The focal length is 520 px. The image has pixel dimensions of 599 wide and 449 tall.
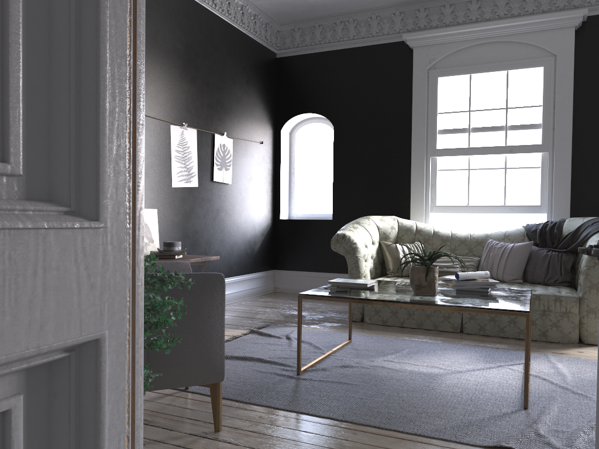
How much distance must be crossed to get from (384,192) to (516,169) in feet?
5.44

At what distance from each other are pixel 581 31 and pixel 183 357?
19.6 ft

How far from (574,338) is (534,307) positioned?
414 mm

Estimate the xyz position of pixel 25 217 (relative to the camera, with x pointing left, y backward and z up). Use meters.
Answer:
(0.35, -0.66, 0.02)

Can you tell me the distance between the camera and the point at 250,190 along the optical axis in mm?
7041

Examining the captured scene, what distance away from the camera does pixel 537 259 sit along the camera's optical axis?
530 centimetres

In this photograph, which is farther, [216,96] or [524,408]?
[216,96]

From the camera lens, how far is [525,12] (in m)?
6.22

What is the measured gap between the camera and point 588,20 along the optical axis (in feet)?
19.6

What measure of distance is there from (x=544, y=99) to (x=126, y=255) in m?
6.34

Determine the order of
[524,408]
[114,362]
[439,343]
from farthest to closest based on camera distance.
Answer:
[439,343] → [524,408] → [114,362]

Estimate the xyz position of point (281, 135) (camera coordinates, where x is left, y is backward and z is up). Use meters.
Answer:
(0.26, -7.66, 1.47)

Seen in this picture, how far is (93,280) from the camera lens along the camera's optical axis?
29.7 inches

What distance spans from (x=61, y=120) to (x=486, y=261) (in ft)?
17.7

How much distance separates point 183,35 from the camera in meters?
5.66

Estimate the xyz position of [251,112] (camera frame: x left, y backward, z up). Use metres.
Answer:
(0.65, -7.04, 1.66)

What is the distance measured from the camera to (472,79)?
6433 millimetres

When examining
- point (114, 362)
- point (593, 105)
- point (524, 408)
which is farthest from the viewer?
point (593, 105)

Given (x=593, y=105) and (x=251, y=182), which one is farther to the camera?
(x=251, y=182)

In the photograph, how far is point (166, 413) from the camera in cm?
282

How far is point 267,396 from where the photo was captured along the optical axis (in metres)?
3.11

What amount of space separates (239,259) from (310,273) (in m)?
1.17

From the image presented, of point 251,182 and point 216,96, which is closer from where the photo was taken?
point 216,96
